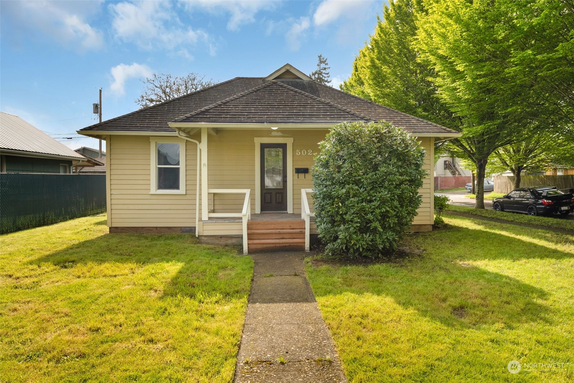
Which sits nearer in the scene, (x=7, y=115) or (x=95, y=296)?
(x=95, y=296)

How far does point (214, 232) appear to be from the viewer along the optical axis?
7.46 metres

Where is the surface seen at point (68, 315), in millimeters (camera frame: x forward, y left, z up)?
(3584, 2694, -1520)

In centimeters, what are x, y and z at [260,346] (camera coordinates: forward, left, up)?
(296, 27, -158)

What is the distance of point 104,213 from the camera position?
576 inches

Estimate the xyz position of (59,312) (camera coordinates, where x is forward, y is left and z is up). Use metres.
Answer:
(3.64, 2.85, -1.52)

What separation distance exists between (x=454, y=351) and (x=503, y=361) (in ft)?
1.28

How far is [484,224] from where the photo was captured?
10594 millimetres

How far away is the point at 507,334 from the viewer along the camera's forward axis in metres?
3.12

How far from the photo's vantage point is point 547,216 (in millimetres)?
12727

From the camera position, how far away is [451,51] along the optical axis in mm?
10492

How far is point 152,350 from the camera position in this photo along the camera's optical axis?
9.37 feet

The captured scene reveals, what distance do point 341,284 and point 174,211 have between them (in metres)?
6.08

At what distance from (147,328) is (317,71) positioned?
145 ft

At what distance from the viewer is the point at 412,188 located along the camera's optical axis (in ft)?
19.3

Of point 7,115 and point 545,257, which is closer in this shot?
point 545,257

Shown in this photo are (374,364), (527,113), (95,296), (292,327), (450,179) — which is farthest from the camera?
(450,179)

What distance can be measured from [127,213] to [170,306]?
609 cm

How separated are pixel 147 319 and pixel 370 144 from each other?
480cm

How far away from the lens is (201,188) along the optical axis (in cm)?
780

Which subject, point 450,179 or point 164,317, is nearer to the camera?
point 164,317

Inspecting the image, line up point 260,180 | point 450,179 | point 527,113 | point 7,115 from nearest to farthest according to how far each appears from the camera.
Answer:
1. point 260,180
2. point 527,113
3. point 7,115
4. point 450,179

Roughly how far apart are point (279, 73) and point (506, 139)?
10.3 meters
